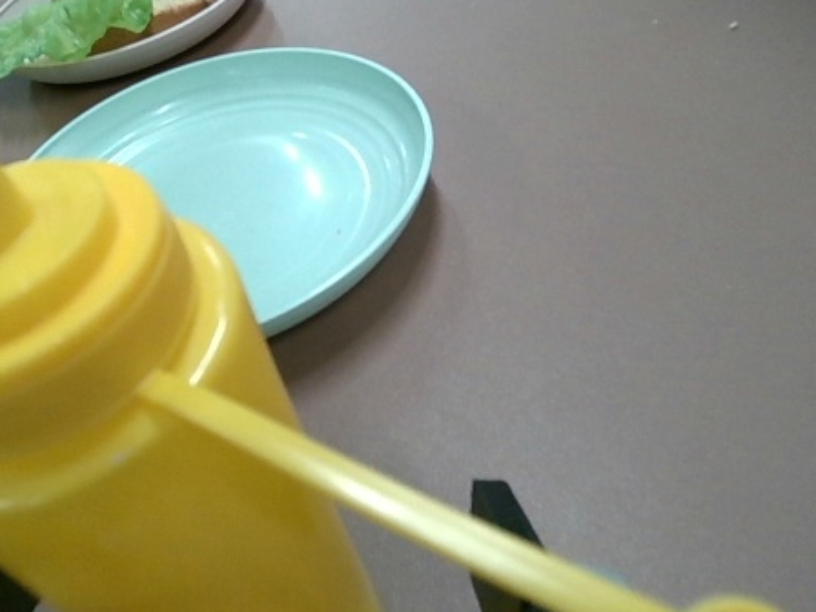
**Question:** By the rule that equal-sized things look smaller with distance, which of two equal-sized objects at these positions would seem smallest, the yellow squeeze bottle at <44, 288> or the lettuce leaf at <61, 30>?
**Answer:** the lettuce leaf

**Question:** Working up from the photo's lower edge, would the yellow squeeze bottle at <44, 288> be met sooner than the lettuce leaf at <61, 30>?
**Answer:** yes

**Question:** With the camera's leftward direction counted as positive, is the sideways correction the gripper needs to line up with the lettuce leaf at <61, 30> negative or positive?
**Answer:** positive

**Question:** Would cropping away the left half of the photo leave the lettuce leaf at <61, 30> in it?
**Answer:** no

